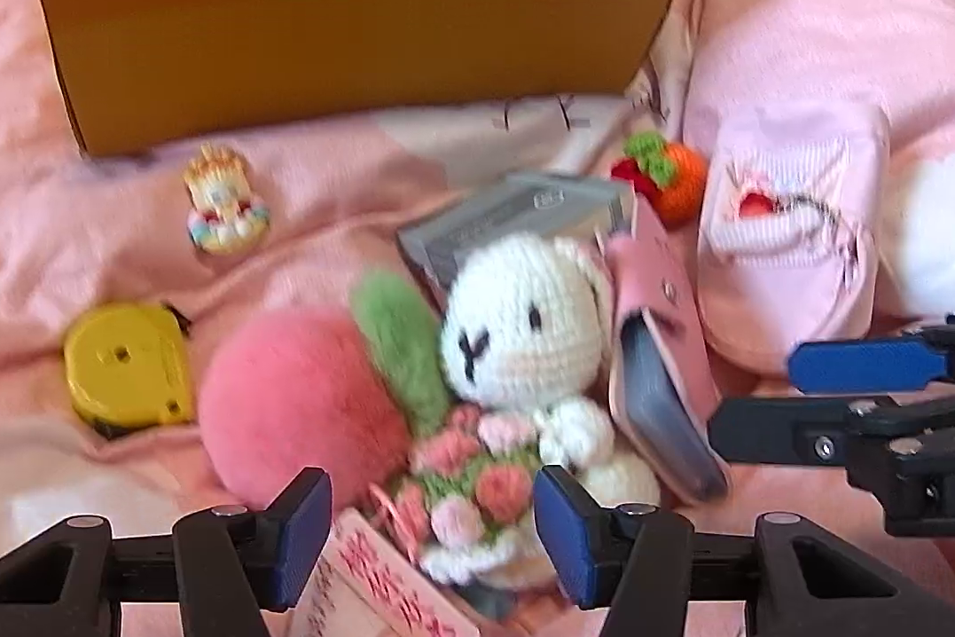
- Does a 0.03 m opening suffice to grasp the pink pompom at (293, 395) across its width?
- No.
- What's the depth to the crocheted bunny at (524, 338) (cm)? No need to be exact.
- 20 cm.
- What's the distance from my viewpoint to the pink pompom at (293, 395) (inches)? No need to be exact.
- 8 in.
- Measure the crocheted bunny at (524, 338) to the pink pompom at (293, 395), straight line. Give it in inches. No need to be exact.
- 3 in.
